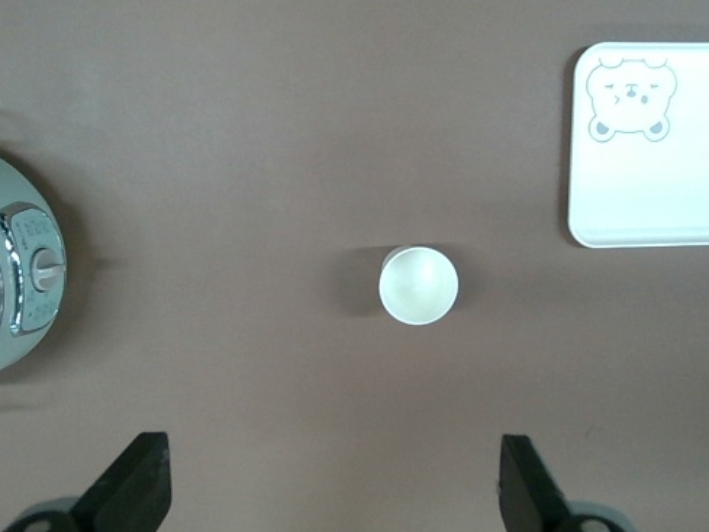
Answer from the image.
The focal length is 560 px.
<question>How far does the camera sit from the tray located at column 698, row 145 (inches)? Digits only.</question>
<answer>24.1</answer>
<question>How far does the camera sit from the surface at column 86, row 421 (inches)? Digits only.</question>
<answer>25.3</answer>
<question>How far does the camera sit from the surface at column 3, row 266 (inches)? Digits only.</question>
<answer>19.0</answer>
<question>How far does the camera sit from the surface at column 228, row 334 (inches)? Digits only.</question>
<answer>24.9</answer>
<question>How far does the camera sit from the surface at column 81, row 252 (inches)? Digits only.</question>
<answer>24.0</answer>
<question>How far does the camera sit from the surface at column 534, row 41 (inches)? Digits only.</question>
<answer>23.1</answer>
